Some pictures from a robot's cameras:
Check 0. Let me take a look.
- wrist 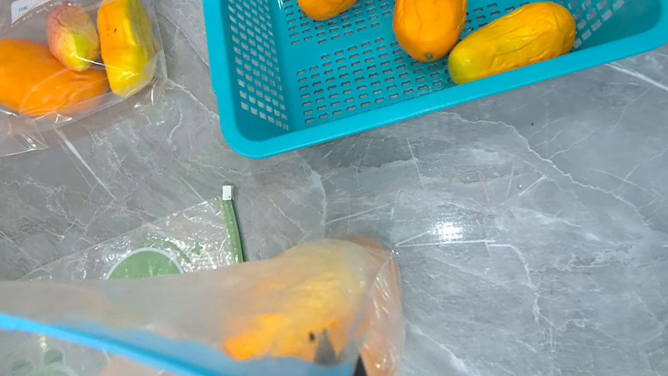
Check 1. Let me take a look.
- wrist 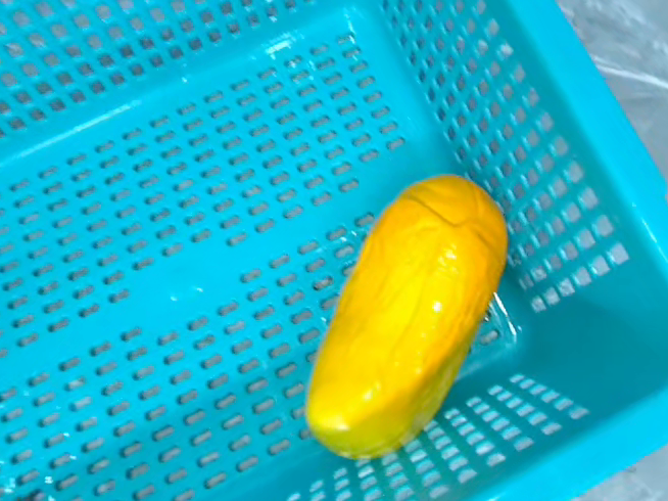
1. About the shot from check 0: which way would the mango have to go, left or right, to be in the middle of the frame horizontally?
right
